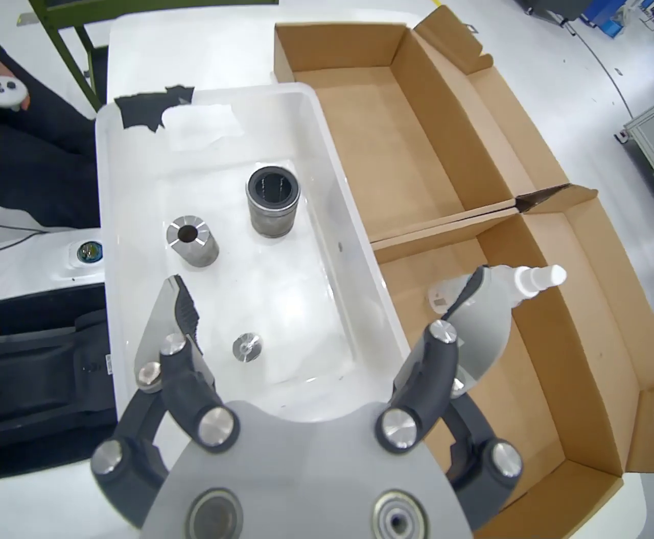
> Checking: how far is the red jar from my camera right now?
I can't tell, because I don't see any red jar.
> Find the depth of the small metal disc.
Approx. 20.5 cm.
> Say the depth of the point at (488,77).
Approx. 45.6 cm.
> I'd like to know the distance between the slotted metal cylinder at (191,241) and the point at (115,458).
Approx. 20.3 cm.
> How far does the point at (553,467) lie from the point of view of this shot?
Approx. 25.8 cm.
